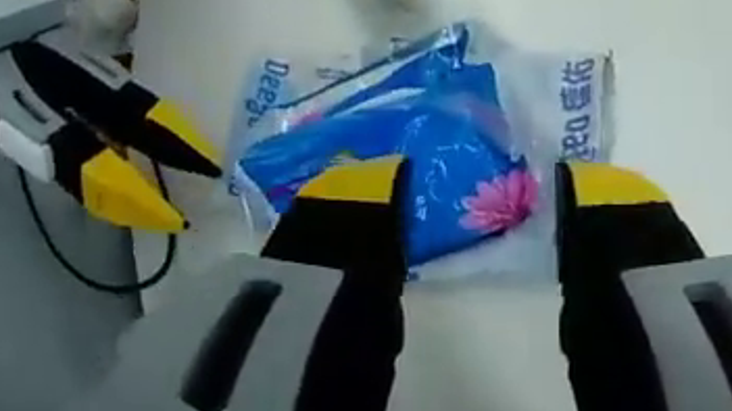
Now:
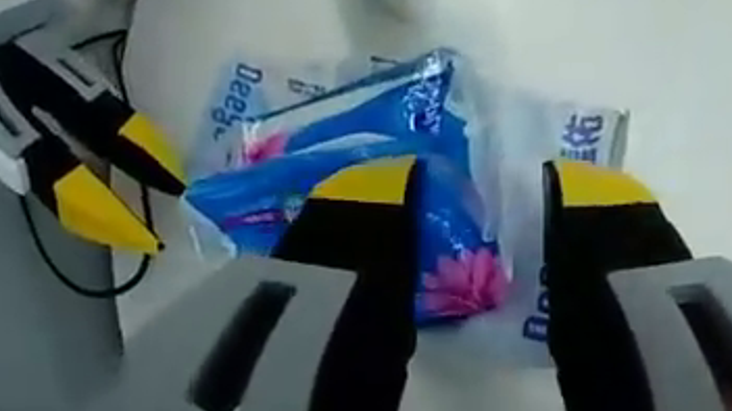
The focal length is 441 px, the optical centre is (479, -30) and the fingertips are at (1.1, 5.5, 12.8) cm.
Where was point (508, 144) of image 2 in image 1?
[520, 91]
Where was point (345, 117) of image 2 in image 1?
[374, 88]
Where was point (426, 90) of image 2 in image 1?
[446, 54]
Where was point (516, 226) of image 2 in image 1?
[535, 153]
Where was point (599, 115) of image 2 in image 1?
[590, 58]
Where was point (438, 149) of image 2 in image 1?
[468, 87]
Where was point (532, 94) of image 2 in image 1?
[534, 52]
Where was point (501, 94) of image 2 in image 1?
[508, 55]
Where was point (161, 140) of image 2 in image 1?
[191, 128]
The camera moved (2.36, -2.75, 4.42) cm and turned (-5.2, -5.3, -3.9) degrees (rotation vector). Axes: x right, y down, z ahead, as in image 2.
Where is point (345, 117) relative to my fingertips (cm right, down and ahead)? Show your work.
Match in image 1: (374, 88)
Lens distortion: too large to triangulate
Estimated depth: about 18.2 cm
Right of the camera: about -6.0 cm
Down from the camera: about 6.6 cm
From the fingertips = (right, down, depth) - fingertips = (-6.0, 6.6, 18.2) - (1.1, 5.5, 12.8) = (-7.1, 1.1, 5.4) cm
If I closed now, would that point be between the fingertips? no
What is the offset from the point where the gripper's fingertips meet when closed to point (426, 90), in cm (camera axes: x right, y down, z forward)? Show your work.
Match in image 1: (446, 54)
Lens distortion: small
Corrected for the turn = (446, 54) rotated by (5.2, 5.3, 3.9) degrees = (483, 12)
Parallax in y = 12 - 90 = -78 px
Pixels from centre = 12 - (-30) = 42 px
Depth = (focal length * move down - pixels from centre * move ahead) / parallax = (441 * (-2.75) - 42 * 4.42) / (-78) = (-1212.75 - 185.64) / (-78) = -1398.39 / (-78) = 17.9 cm
Right of the camera: about -2.2 cm
Down from the camera: about 5.1 cm
From the fingertips = (right, down, depth) - fingertips = (-2.2, 5.1, 17.9) - (1.1, 5.5, 12.8) = (-3.3, -0.4, 5.1) cm
If I closed now, would that point be between the fingertips? no
